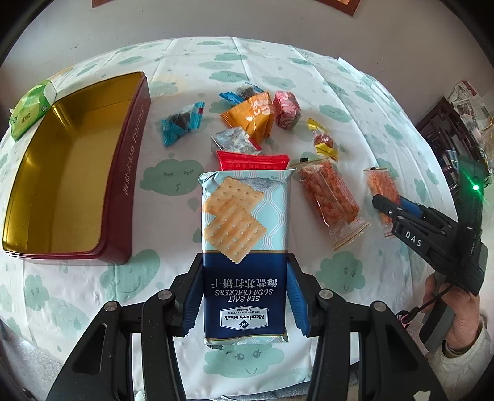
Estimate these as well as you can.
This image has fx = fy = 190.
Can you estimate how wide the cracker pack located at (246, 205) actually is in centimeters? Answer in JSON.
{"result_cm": 4.7}
